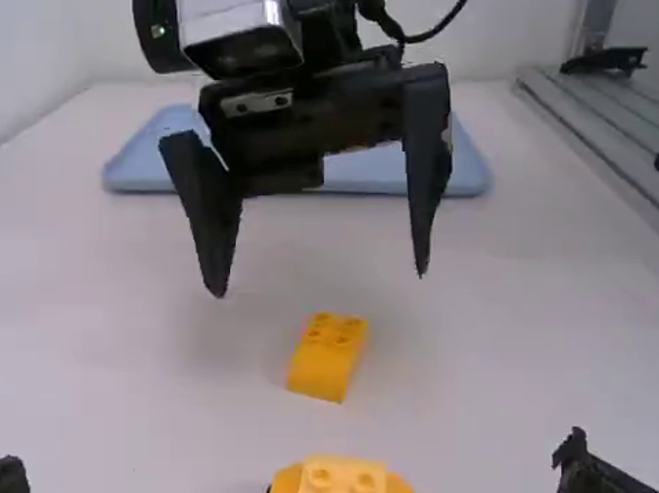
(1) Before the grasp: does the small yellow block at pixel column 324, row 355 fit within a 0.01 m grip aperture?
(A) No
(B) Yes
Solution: (A) No
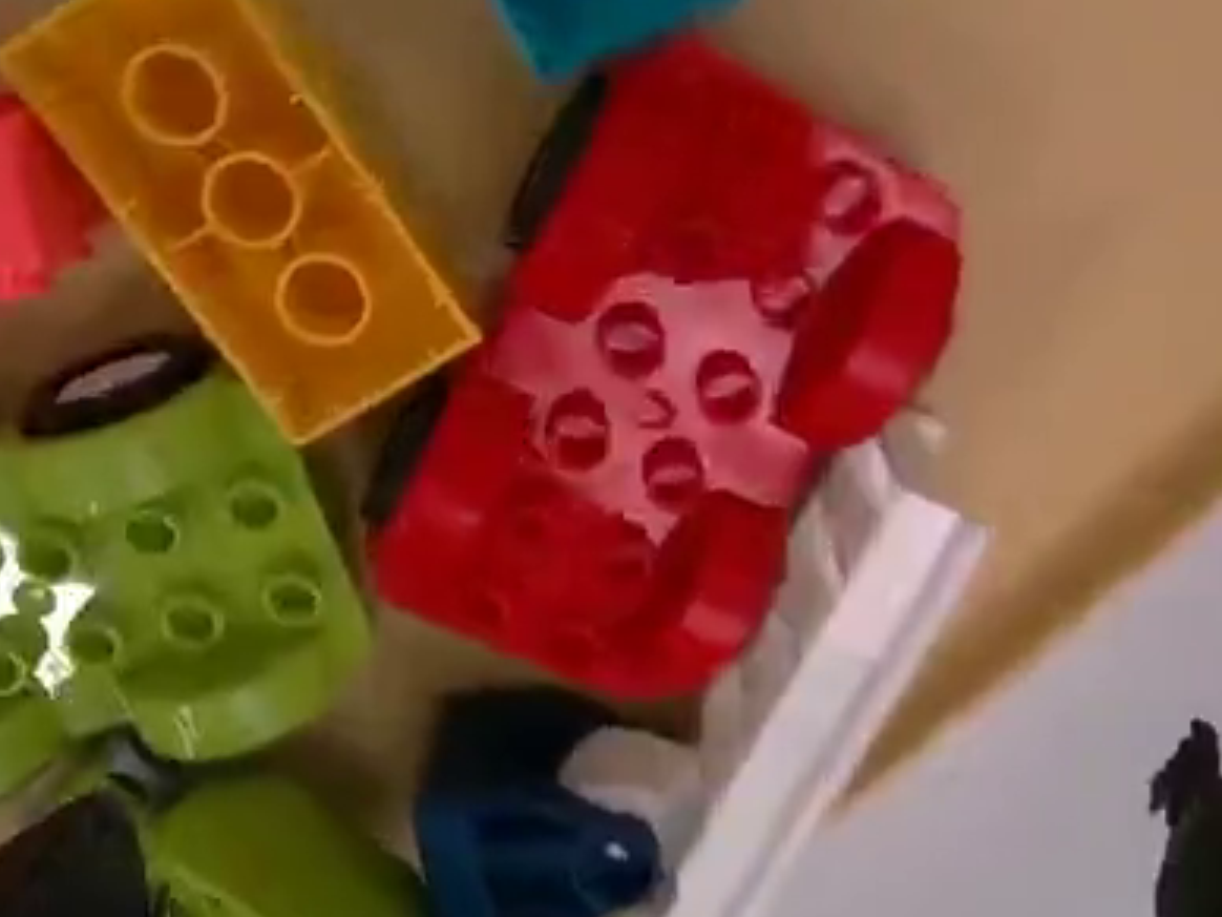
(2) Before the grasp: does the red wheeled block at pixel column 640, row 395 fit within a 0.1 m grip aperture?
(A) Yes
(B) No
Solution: (A) Yes
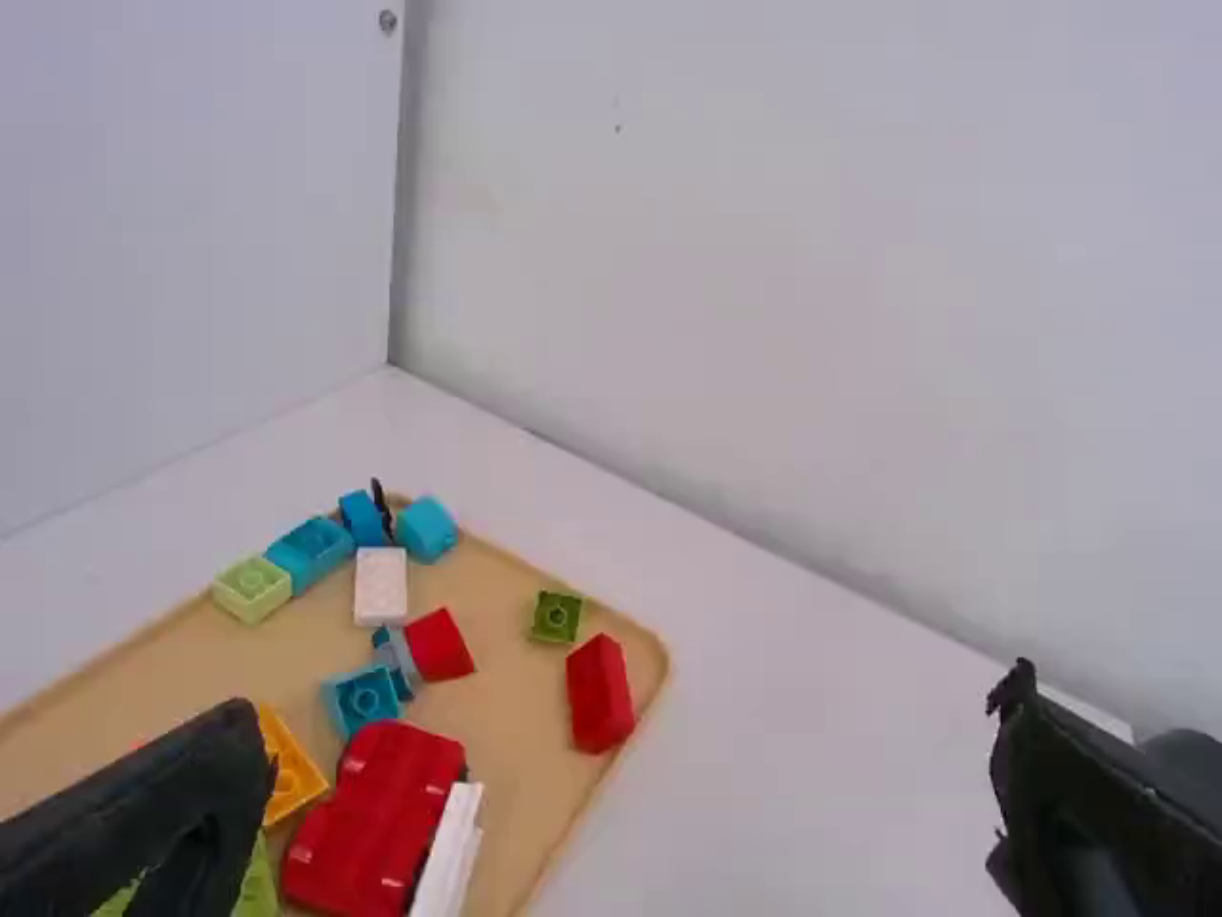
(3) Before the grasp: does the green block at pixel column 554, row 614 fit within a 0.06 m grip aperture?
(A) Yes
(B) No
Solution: (A) Yes
